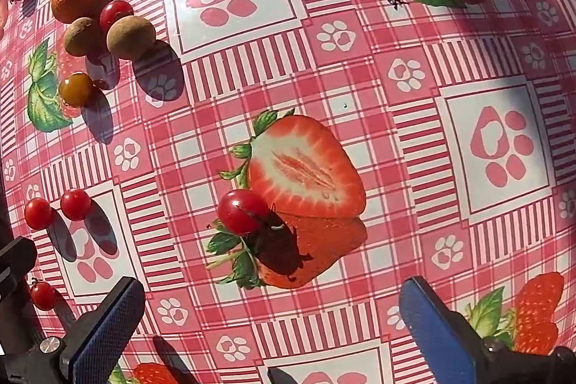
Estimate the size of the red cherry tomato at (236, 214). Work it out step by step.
Actual span ≈ 2.1 cm
Opposite edges: (223, 224), (262, 198)
Span in the image = √((262 - 223)² + (224 - 198)²) = 47 px
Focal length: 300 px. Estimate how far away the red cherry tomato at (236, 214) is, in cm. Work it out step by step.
Distance from the camera = focal length × actual span / span in the image = 300 × 2.1 / 47 = 13.4 cm
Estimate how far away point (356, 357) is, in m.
0.147
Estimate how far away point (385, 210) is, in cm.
14.1
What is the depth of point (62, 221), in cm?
16.9
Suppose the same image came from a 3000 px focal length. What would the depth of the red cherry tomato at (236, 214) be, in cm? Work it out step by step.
Distance from the camera = focal length × actual span / span in the image = 3000 × 2.1 / 47 = 134.0 cm
